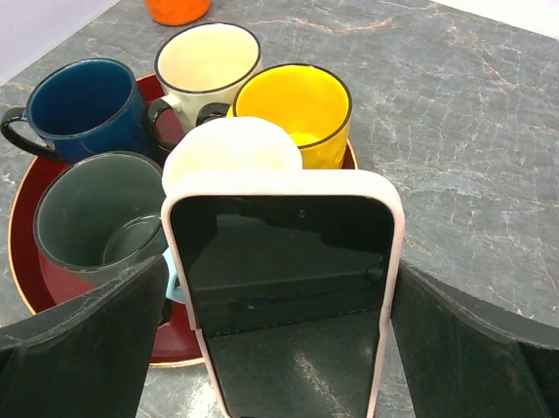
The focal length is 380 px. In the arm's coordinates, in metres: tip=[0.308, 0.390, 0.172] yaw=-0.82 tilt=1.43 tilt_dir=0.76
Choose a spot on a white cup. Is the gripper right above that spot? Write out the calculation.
White cup: pixel (204, 65)
Where the gripper would land: (274, 266)
Error right in the image ~ -0.073 m
Error up in the image ~ 0.244 m
Image right, in the arm's axes = (cos(yaw), sin(yaw)) = (cos(-0.82), sin(-0.82)) = (0.682, -0.731)
Image up, in the arm's axes = (-sin(yaw), cos(yaw)) = (0.731, 0.682)
Move = error right * image right + error up * image up = -0.073 * (0.682, -0.731) + 0.244 * (0.731, 0.682) = (0.129, 0.220) m
Goal = tip + move = (0.308, 0.390) + (0.129, 0.220) = (0.437, 0.610) m
Length of the move = sqrt(0.129**2 + 0.220**2) = 0.255 m
Lined up (within 0.02 m)? 0.255 >= 0.02, so no
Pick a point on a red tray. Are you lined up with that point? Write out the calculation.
Red tray: pixel (176, 349)
Where the gripper would land: (274, 266)
Error right in the image ~ -0.083 m
Error up in the image ~ 0.003 m
Image right, in the arm's axes = (cos(yaw), sin(yaw)) = (cos(-0.82), sin(-0.82)) = (0.682, -0.731)
Image up, in the arm's axes = (-sin(yaw), cos(yaw)) = (0.731, 0.682)
Move = error right * image right + error up * image up = -0.083 * (0.682, -0.731) + 0.003 * (0.731, 0.682) = (-0.054, 0.063) m
Goal = tip + move = (0.308, 0.390) + (-0.054, 0.063) = (0.254, 0.453) m
Length of the move = sqrt((-0.054)**2 + 0.063**2) = 0.083 m
Lined up (within 0.02 m)? 0.083 >= 0.02, so no
